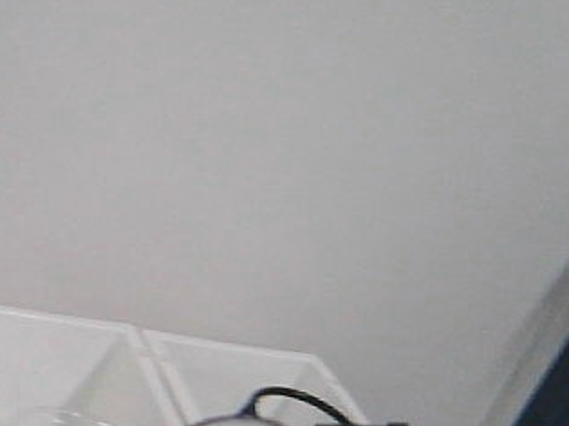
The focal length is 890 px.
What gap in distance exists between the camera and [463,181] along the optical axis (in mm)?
738

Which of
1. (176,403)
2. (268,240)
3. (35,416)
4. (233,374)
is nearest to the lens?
(176,403)

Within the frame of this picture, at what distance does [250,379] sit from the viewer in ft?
2.089

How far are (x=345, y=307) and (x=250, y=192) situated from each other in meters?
0.153

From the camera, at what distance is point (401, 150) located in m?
0.697

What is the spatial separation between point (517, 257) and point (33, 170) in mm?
440

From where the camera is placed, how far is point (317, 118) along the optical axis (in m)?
0.651

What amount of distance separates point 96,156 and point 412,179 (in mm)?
259

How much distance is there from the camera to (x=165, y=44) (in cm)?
57.7

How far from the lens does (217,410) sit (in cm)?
62.2

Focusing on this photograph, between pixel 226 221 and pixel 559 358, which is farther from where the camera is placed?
pixel 559 358

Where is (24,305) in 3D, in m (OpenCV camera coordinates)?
(-0.184, 0.066, 0.614)

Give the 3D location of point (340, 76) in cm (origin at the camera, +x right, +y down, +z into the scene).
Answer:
(3.9, -9.6, 64.4)

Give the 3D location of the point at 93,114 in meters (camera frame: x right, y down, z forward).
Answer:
(-0.125, -0.064, 0.576)

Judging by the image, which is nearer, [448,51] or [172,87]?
[172,87]

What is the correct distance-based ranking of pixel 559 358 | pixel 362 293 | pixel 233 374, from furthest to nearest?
pixel 559 358 > pixel 362 293 > pixel 233 374

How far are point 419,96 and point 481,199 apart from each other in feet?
0.405

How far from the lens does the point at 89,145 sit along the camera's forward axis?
0.584 metres

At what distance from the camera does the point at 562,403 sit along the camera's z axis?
0.878 meters

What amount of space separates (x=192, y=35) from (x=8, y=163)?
14.5 centimetres

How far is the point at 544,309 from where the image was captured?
0.852 metres

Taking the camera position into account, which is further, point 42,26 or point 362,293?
point 362,293

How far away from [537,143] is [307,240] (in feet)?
0.696
